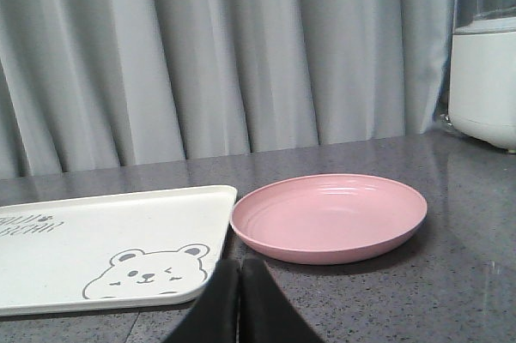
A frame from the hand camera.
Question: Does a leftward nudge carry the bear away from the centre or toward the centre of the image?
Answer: away from the centre

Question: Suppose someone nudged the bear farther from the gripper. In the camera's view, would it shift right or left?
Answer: left

